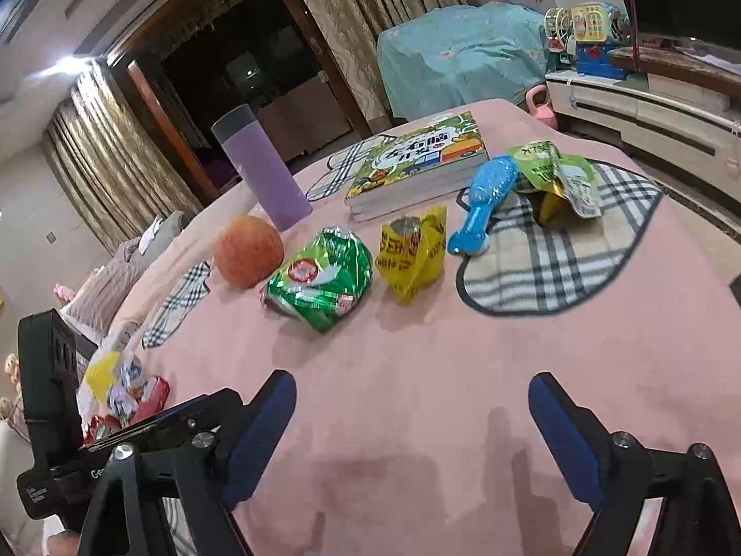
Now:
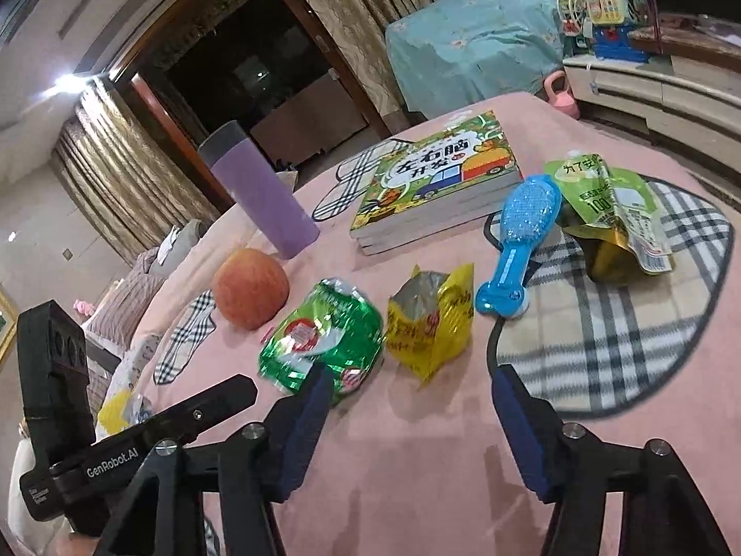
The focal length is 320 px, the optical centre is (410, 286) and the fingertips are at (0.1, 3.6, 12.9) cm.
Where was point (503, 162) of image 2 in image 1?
[475, 148]
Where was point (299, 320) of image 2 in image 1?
[302, 260]
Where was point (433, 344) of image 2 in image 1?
[414, 263]
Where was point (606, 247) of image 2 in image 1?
[548, 198]
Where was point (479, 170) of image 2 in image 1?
[455, 154]
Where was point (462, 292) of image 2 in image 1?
[438, 224]
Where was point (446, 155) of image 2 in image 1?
[428, 144]
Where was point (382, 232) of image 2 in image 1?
[372, 202]
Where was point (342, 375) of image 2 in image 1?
[337, 300]
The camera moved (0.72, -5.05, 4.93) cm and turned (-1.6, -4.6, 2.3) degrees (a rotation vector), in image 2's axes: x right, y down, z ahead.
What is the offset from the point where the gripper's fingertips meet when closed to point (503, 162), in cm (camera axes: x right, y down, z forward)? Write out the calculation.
Same point in image 1: (475, 148)
Lens distortion: too large to triangulate
Estimated depth ≈ 24.1 cm
Right of the camera ≈ 7.7 cm
Down from the camera ≈ -10.2 cm
Offset = (right, down, depth) - fingertips = (7.7, -10.2, 24.1) - (0.1, 3.6, 12.9) = (7.6, -13.8, 11.2) cm
Between the fingers? no
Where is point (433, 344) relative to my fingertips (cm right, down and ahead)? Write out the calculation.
Same point in image 1: (414, 263)
Lens distortion: small
Corrected for the turn = (414, 263) rotated by (1.6, 4.6, -2.3) degrees = (439, 253)
Shift in y = 253 - 344 = -91 px
Pixels from centre = 253 - 286 = -33 px
Depth = (focal length × move down - pixels from centre × move ahead) / shift = (320 × (-5.05) - (-33) × 4.93) / (-91) = (-1616 - (-162.69)) / (-91) = -1453.31 / (-91) = 16.0 cm
Right of the camera = (x - centre x) × depth / focal length = (433 - 410) × 16.0 / 320 = 1.1 cm
Down from the camera = (y - centre y) × depth / focal length = (344 - 286) × 16.0 / 320 = 2.9 cm
Offset = (right, down, depth) - fingertips = (1.1, 2.9, 16.0) - (0.1, 3.6, 12.9) = (1.0, -0.7, 3.1) cm
Between the fingers? no
